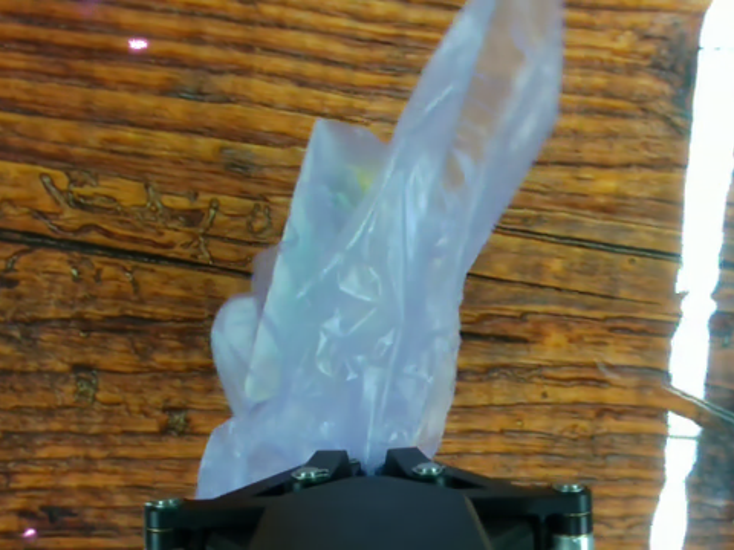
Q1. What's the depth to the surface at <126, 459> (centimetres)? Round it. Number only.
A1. 58

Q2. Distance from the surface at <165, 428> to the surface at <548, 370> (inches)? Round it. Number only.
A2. 13

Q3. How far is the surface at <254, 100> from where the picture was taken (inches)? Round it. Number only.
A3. 22

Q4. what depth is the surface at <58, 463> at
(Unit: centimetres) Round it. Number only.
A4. 57

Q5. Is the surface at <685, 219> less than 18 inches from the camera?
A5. No.

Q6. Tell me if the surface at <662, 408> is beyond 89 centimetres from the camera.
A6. No.

